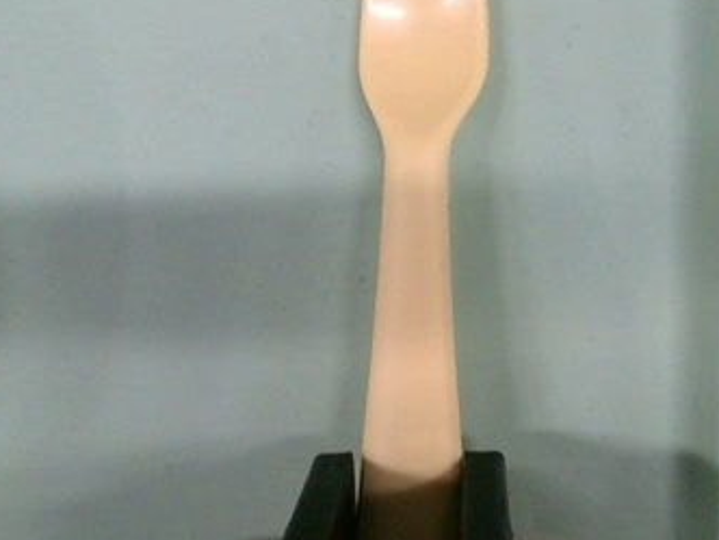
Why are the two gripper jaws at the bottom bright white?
They're black, not white.
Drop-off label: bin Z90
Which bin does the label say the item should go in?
Bin Z90
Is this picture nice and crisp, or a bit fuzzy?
It's a bit soft and grainy, with blurry shadows across the background.
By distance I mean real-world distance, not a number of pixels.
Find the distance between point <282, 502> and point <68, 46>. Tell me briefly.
approx 0.104 m
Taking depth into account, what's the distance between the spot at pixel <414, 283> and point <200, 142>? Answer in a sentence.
It comes to 0.055 m.
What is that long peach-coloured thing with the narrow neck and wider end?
It looks like an eating utensil, such as a fork or spoon, with its tip out of view.
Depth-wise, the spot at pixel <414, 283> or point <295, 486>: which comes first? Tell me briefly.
Should be the spot at pixel <414, 283>.
